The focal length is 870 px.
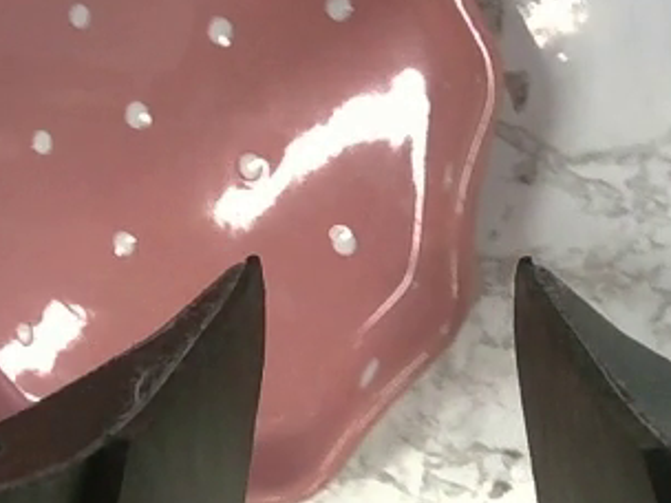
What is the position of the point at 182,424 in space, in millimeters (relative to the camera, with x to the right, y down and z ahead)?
(-16, 18, 94)

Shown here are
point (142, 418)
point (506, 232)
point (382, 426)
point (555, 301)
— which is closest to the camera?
point (142, 418)

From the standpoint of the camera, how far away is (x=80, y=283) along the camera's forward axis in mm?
233

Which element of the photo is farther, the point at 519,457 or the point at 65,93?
the point at 65,93

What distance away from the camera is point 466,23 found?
16.9 centimetres

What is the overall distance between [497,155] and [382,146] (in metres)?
0.026

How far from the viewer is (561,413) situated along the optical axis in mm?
105

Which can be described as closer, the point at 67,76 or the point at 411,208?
the point at 411,208

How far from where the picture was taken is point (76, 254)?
0.233 meters

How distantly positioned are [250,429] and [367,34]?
0.308ft

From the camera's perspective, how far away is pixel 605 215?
183 millimetres

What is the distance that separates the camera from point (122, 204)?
22.4cm

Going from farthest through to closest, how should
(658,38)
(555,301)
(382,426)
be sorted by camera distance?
(382,426) → (658,38) → (555,301)

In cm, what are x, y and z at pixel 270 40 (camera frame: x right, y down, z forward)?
(-1.5, -4.9, 20.0)

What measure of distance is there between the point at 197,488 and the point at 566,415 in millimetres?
43

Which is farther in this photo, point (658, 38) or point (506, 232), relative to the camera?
point (506, 232)

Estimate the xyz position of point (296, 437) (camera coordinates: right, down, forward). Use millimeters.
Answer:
(-8, 42, 205)

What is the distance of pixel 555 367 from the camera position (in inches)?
4.28

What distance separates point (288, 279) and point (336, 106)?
0.042 m

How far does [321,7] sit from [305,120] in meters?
0.026

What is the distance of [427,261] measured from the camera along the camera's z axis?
0.616 ft

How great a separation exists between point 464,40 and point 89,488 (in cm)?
12.7

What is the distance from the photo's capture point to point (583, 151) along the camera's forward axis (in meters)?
0.183
